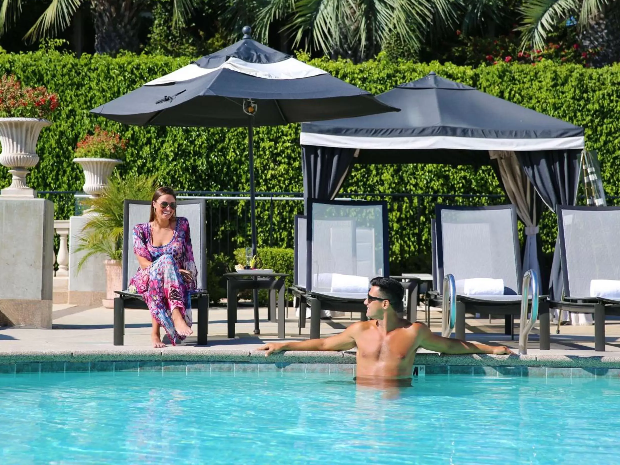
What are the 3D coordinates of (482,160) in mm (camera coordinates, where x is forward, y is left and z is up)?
(10309, -2064, 865)

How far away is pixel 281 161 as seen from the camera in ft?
40.6

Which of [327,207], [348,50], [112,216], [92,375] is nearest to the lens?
[92,375]

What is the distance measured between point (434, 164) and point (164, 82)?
17.7ft

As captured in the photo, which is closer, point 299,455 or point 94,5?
point 299,455

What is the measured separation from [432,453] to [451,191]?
28.3 ft

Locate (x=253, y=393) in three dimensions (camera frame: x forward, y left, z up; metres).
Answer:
(5.50, 0.36, -1.03)

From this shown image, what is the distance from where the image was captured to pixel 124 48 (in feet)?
52.9

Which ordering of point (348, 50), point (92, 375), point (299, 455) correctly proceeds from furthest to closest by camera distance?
point (348, 50) > point (92, 375) > point (299, 455)

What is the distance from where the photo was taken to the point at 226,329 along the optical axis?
25.7ft

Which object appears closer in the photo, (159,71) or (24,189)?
(24,189)

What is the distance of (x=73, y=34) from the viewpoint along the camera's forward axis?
19934 mm

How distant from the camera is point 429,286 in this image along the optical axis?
28.0 ft

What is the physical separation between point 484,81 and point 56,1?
7.75m

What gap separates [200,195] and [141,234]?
17.7 feet

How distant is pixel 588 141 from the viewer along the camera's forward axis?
12601 mm

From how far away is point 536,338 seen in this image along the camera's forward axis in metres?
7.30

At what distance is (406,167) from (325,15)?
4.01 m

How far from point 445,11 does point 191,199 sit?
8.12 m

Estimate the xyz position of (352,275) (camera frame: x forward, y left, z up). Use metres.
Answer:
(7.35, -0.37, -0.37)

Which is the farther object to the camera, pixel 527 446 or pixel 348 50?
pixel 348 50

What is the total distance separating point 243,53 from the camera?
7.59 metres

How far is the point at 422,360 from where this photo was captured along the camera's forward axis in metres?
5.98
